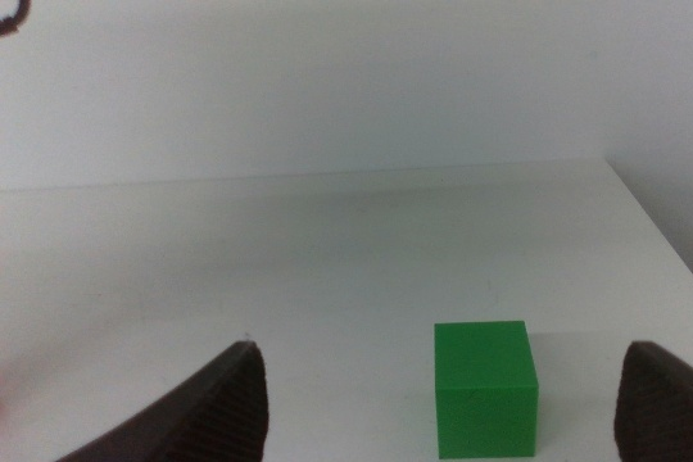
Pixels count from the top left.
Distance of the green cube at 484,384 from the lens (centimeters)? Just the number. 28.7
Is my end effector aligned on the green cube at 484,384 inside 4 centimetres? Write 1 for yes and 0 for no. 0
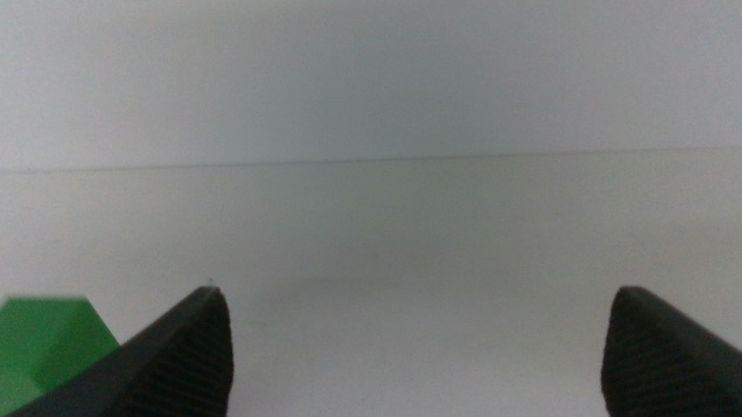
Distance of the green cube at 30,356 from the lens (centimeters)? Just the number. 31.1
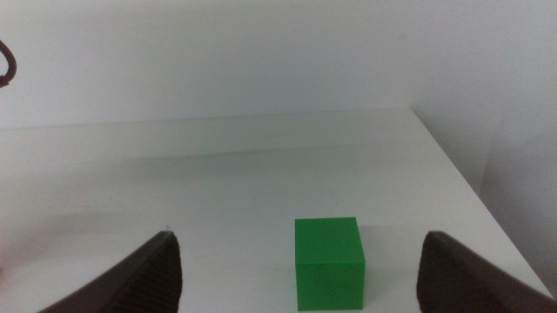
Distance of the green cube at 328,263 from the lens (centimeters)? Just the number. 28.5
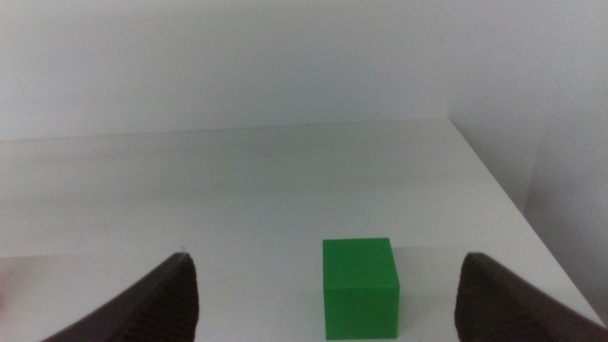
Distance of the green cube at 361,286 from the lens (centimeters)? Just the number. 28.6
